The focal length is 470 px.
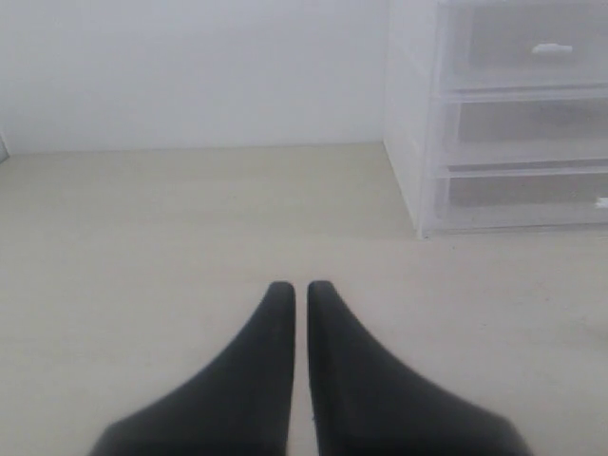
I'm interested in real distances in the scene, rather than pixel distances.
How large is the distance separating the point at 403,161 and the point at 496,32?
7.12 inches

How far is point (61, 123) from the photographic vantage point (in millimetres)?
676

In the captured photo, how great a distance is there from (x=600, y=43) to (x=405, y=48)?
0.597 feet

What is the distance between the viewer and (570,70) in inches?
15.49

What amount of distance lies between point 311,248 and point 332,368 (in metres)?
0.390

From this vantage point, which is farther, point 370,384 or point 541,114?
point 541,114

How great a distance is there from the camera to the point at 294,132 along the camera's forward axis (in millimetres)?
675

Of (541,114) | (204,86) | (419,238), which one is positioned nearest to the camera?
(541,114)

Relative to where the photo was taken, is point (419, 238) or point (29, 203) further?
point (29, 203)

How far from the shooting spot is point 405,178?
524mm

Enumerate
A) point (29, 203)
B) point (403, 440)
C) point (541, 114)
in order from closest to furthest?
point (403, 440), point (541, 114), point (29, 203)

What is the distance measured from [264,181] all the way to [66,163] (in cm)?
29.5

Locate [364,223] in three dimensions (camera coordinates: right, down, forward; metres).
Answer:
(0.066, 0.018, 0.500)

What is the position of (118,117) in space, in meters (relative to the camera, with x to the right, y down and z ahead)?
(-0.262, -0.127, 0.670)

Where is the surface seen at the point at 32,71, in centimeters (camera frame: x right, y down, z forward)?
(-36.3, -18.2, 63.8)

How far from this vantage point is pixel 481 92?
40.4 centimetres

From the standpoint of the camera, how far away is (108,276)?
440 mm

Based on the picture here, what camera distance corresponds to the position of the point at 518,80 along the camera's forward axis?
0.399 metres

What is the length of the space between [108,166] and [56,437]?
0.422 m

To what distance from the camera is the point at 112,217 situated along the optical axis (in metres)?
0.534

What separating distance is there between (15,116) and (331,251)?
20.24 inches

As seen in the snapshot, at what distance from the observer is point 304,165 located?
24.76 inches

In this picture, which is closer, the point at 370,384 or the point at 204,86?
the point at 370,384
